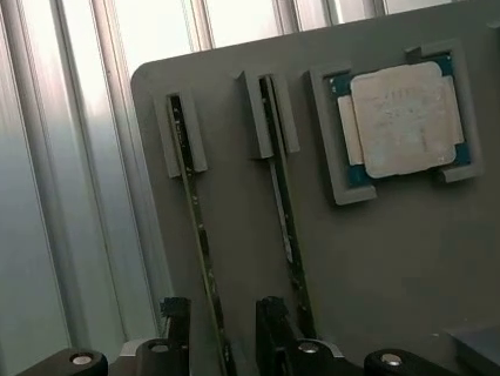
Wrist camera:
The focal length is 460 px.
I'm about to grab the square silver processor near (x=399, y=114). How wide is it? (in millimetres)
roughly 48 mm

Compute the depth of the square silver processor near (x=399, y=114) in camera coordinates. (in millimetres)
roughly 186 mm

